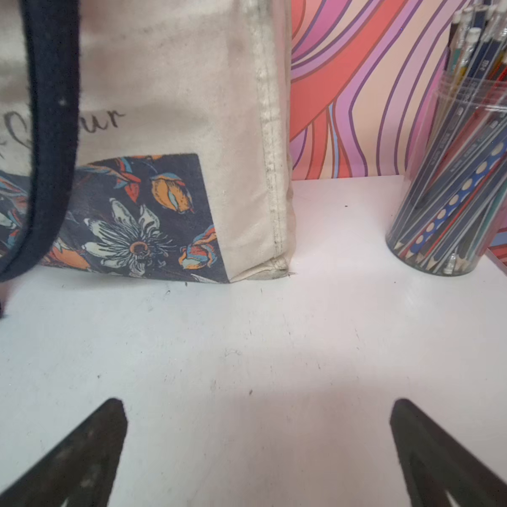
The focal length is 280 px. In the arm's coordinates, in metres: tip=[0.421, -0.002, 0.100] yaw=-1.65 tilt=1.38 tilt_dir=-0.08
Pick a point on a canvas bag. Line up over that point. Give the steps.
Canvas bag: at (178, 182)
Spot straight below the gripper: (255, 500)
Error right in the image ≈ -0.048 m
Error up in the image ≈ 0.115 m
Image right, in the arm's axes = (cos(yaw), sin(yaw)) = (cos(-1.65), sin(-1.65)) = (-0.079, -0.997)
Image up, in the arm's axes = (-sin(yaw), cos(yaw)) = (0.997, -0.079)
Move = error right × image right + error up × image up = -0.048 × (-0.079, -0.997) + 0.115 × (0.997, -0.079) = (0.118, 0.039) m
Goal = tip + move = (0.421, -0.002) + (0.118, 0.039) = (0.539, 0.037) m
Length of the move = √(0.118² + 0.039²) = 0.124 m
Lined up already (within 0.02 m)? 0.124 ≥ 0.02, so no
